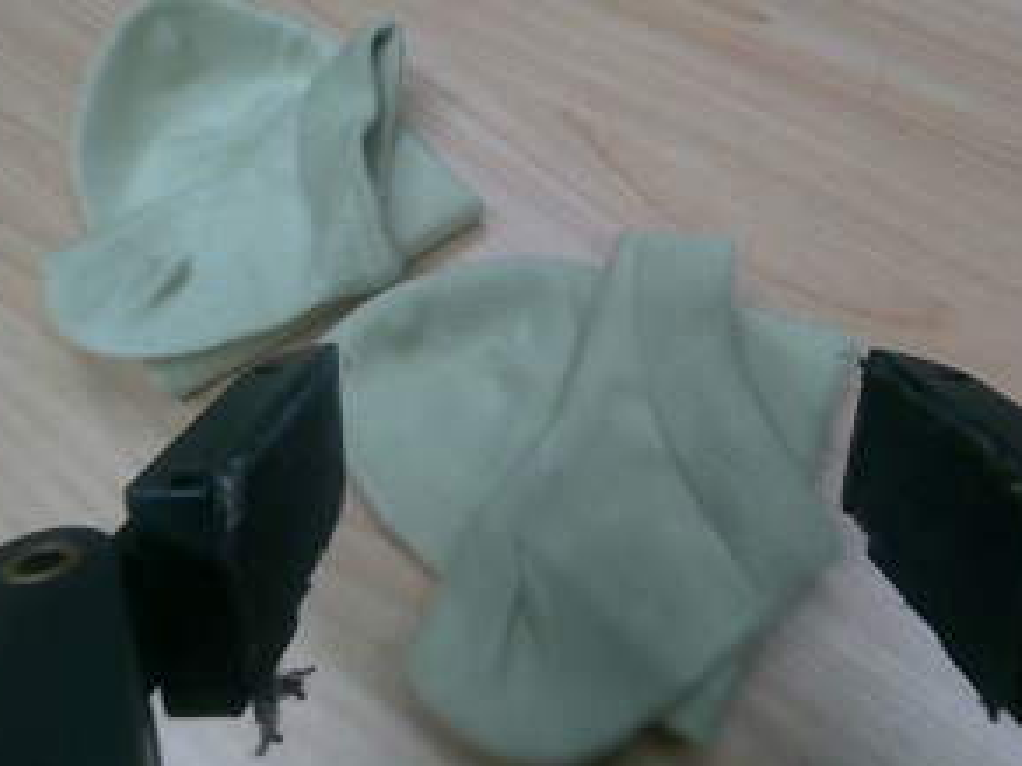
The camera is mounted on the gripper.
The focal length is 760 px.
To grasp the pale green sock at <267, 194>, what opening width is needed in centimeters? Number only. 8.6
